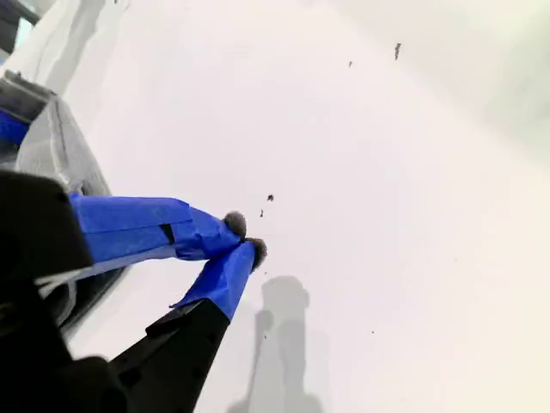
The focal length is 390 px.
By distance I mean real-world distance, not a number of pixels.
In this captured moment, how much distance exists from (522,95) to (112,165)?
22.2cm

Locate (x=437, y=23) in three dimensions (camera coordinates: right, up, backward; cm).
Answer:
(6.9, 7.9, -17.0)

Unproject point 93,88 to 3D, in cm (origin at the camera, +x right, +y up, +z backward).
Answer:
(-14.1, 9.0, -29.8)

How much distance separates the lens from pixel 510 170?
0.442 feet

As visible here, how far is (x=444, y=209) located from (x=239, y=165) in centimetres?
10.0

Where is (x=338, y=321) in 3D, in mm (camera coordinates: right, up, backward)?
(22, -42, -143)

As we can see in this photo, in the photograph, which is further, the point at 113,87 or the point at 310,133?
the point at 113,87

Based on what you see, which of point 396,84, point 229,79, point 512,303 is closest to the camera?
point 512,303

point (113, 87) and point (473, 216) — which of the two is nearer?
point (473, 216)

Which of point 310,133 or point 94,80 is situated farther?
point 94,80

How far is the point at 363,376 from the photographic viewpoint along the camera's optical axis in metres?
0.132

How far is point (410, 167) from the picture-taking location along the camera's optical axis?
152 millimetres

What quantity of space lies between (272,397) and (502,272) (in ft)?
0.299

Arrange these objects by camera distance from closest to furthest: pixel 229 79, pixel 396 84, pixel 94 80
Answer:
pixel 396 84 < pixel 229 79 < pixel 94 80

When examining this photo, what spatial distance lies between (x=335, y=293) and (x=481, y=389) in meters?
0.054

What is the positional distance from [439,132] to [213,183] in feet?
0.358

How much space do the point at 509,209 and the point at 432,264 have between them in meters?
0.031

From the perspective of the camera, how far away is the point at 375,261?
0.476 ft

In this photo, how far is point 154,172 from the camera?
226mm

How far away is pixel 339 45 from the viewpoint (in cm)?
19.2

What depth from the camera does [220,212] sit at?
191mm

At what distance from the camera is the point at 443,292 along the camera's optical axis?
130mm

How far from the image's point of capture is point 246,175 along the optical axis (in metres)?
0.192
